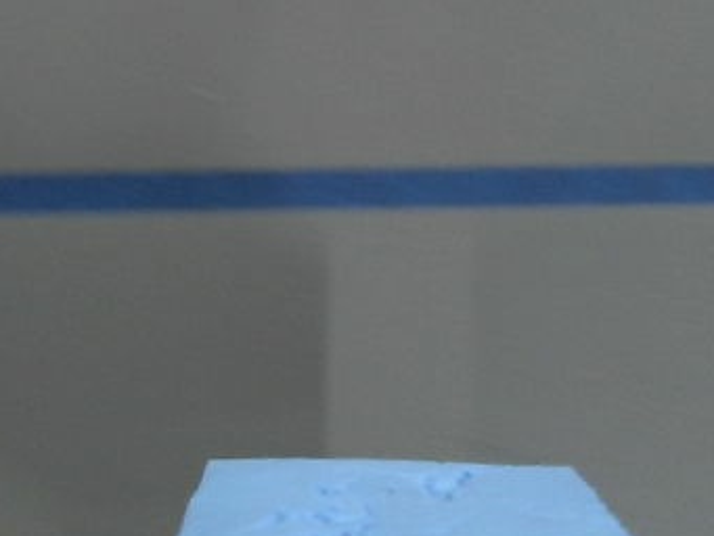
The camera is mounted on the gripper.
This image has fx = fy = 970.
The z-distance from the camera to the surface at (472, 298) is 0.238 metres.
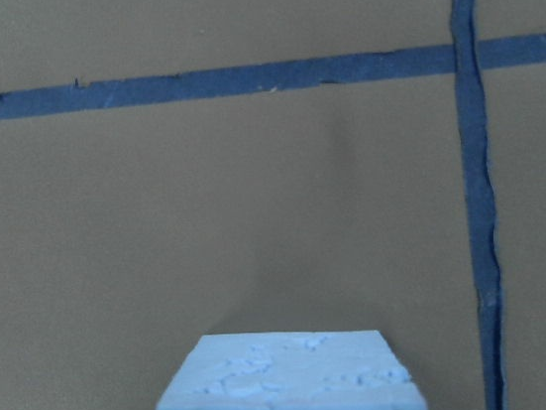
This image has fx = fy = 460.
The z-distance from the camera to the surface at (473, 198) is 0.160 metres.
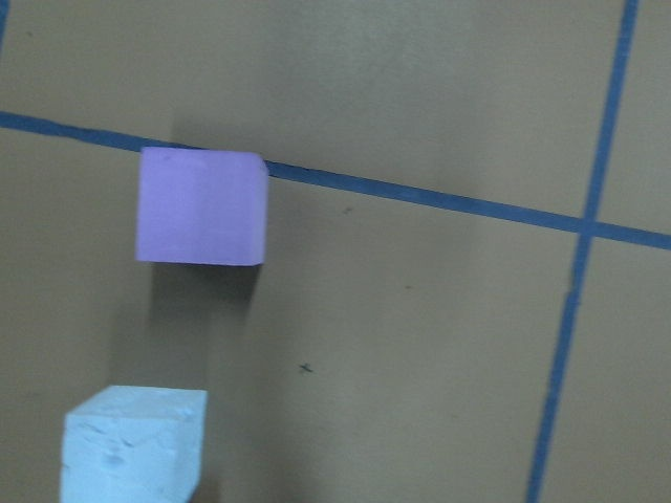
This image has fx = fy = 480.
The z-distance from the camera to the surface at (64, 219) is 0.309 metres.
